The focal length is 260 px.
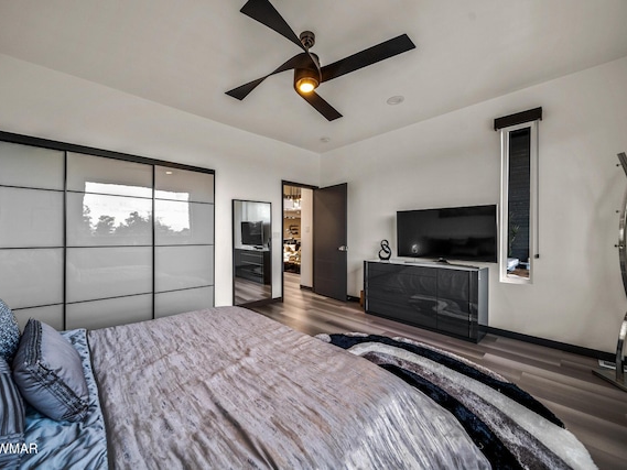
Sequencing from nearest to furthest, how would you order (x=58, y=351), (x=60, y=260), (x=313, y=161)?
(x=58, y=351) < (x=60, y=260) < (x=313, y=161)

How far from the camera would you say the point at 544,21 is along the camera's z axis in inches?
83.8

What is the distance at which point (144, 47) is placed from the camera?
2.24 meters

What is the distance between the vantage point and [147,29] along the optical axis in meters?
2.05

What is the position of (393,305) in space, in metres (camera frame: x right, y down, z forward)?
(1.14, 1.01, 3.77)

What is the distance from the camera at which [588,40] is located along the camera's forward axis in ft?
7.75

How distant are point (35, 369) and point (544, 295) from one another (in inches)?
164

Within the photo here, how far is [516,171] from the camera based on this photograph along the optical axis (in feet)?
10.6

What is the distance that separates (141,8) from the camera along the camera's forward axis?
185 centimetres

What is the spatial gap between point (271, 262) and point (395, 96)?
3.05 metres

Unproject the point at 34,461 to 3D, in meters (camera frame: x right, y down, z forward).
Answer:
(-0.81, 0.66, 0.71)

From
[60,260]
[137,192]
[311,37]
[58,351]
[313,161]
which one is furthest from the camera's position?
[313,161]

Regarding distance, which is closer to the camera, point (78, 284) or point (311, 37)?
point (311, 37)

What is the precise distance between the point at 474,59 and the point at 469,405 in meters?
2.94

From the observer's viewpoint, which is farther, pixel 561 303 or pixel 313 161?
pixel 313 161

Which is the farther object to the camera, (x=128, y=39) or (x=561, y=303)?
(x=561, y=303)

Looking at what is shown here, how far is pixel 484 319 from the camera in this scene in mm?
3321

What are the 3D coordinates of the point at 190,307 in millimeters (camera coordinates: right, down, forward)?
(-1707, 1001, 3480)

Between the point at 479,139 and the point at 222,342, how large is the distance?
3.77 meters

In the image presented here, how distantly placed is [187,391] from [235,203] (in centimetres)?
316

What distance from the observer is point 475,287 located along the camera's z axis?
3091 mm

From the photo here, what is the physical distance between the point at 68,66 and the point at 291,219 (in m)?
7.69

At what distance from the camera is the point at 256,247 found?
169 inches
